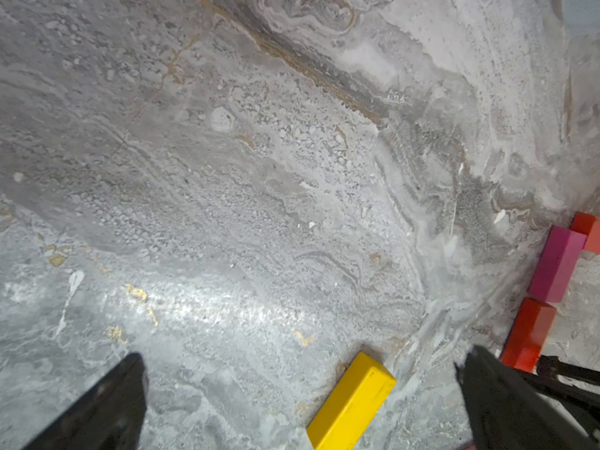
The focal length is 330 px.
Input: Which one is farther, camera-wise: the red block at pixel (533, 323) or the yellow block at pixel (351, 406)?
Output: The red block
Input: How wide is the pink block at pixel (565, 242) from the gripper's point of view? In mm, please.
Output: About 29 millimeters
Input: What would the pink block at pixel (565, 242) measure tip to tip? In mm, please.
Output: About 61 millimeters
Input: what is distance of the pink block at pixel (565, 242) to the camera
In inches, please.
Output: About 10.6 inches
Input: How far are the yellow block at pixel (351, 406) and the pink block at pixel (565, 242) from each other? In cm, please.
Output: About 21.4 centimeters
